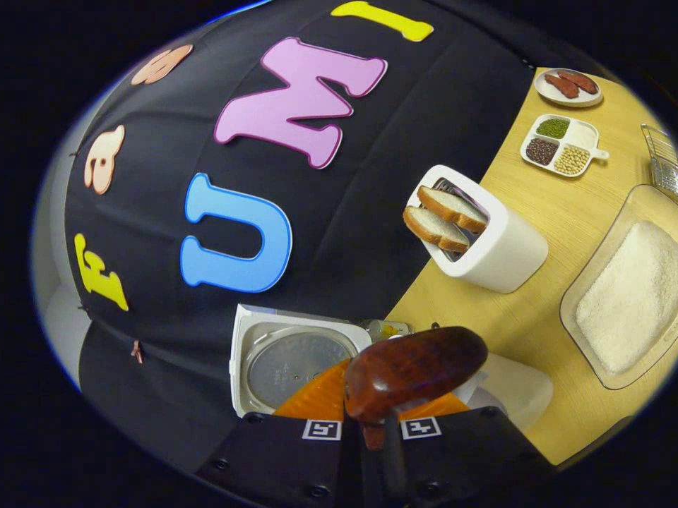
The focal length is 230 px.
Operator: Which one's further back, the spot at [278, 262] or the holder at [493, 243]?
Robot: spot at [278, 262]
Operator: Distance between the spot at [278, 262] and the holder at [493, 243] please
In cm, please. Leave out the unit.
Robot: 46.1
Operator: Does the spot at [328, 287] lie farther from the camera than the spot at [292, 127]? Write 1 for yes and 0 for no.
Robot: 1
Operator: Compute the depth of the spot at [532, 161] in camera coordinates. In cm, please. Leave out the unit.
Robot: 27.2
